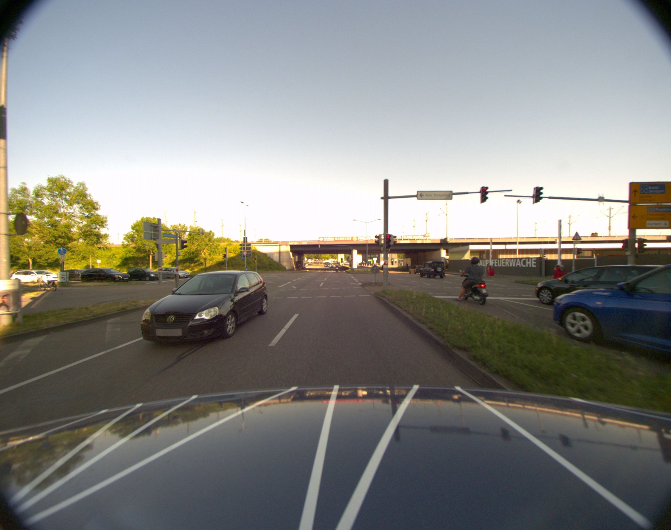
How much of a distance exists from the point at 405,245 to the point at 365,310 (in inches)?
1947

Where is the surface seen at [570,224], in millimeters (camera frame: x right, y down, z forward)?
(65902, -12075, 66537)

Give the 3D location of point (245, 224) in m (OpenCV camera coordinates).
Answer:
(-12.74, -6.05, 32.97)

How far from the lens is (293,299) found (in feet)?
37.3

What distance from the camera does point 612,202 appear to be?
13405 millimetres

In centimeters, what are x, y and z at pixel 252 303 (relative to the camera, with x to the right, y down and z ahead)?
(-228, 96, 637)

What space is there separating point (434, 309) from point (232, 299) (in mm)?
5600

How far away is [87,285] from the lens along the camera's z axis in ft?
67.9

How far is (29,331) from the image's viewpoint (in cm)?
609

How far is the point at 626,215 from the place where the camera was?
13.2 m

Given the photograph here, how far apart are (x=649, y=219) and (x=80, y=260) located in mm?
88430

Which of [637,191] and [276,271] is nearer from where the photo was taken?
[637,191]

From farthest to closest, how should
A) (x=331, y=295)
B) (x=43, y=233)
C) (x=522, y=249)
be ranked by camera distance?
(x=522, y=249) → (x=43, y=233) → (x=331, y=295)

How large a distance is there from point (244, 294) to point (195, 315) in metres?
1.32

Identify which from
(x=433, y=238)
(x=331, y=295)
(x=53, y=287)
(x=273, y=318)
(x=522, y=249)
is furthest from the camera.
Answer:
(x=433, y=238)

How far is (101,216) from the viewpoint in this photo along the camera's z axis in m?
23.2

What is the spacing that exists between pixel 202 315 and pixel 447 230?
54719mm

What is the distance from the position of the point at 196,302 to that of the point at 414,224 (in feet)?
240

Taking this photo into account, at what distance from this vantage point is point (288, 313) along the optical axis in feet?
27.5

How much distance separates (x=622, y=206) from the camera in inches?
525

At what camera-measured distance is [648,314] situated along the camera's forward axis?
3273mm

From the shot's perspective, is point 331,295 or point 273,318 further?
point 331,295

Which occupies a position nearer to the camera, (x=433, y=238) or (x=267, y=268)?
(x=267, y=268)
